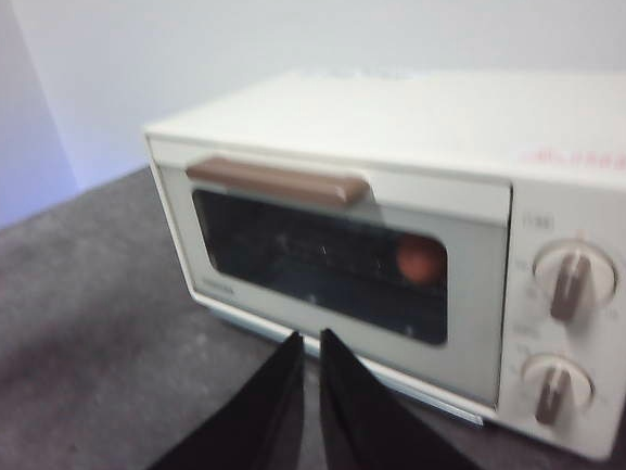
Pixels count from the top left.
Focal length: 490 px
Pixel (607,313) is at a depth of 9.5 in.
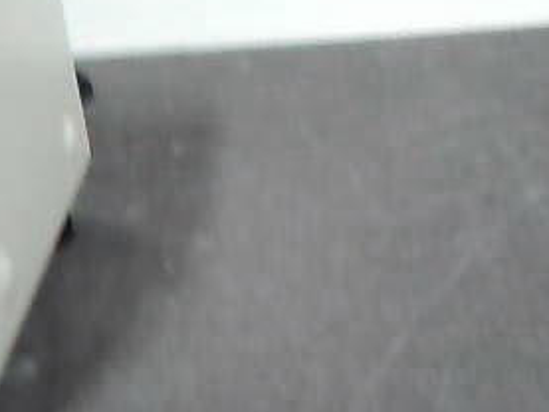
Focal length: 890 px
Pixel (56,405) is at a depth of 13.3 in.
